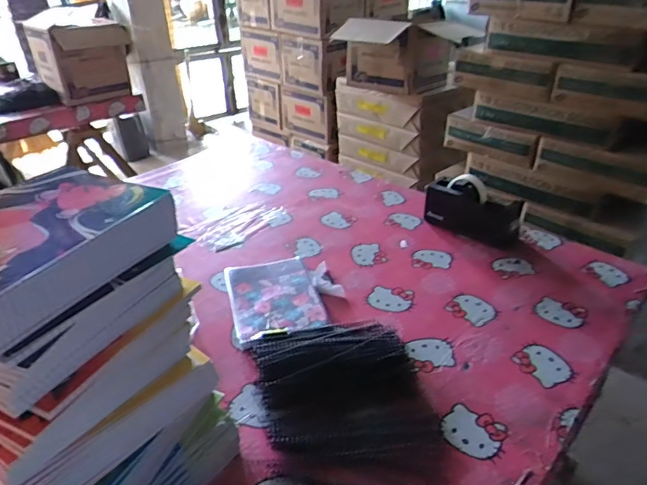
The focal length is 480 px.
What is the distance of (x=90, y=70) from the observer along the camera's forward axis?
1.973 meters

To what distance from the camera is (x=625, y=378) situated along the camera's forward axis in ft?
5.534

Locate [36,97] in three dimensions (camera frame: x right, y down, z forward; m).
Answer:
(-1.191, -0.603, 1.995)

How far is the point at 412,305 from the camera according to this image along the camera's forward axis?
0.856 metres

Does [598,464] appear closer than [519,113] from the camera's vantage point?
Yes

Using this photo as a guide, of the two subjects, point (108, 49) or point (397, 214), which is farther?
point (108, 49)

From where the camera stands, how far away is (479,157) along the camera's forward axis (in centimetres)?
207.1

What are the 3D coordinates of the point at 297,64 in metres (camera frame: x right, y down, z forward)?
(-0.145, -0.993, 2.671)

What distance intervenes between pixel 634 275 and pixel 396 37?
141.2 centimetres

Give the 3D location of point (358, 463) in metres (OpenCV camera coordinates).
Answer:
(0.042, 0.271, 0.589)

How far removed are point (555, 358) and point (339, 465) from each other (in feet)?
1.262

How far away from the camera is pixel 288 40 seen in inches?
104.03

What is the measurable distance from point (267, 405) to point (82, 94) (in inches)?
69.23

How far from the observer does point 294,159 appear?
146.3 cm

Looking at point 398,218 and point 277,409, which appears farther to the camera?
point 398,218

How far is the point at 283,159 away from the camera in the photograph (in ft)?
4.795

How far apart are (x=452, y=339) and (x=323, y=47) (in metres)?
2.042

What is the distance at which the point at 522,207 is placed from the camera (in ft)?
6.462

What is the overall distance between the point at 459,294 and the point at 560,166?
1166 millimetres

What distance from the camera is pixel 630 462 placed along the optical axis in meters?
1.550

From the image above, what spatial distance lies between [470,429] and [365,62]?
188.2 cm

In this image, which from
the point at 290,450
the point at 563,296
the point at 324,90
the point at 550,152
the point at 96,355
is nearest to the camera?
the point at 96,355

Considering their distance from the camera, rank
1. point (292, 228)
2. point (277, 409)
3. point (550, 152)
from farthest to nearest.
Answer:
point (550, 152), point (292, 228), point (277, 409)
